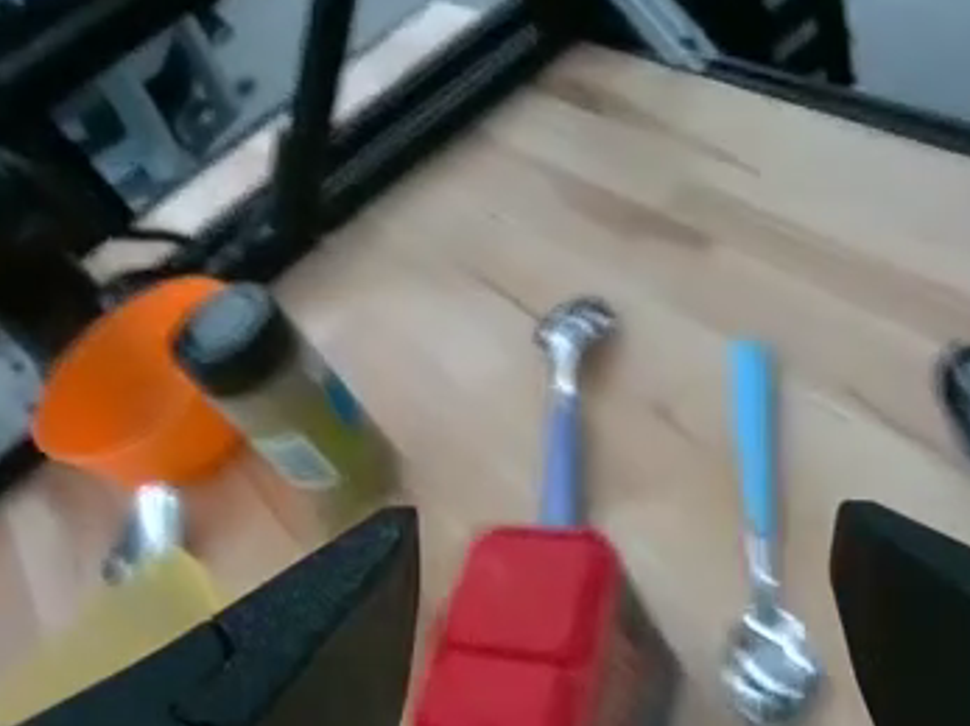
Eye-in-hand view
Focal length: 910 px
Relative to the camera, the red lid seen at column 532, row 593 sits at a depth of 24.6 centimeters.
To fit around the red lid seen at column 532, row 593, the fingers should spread 4.3 centimeters.
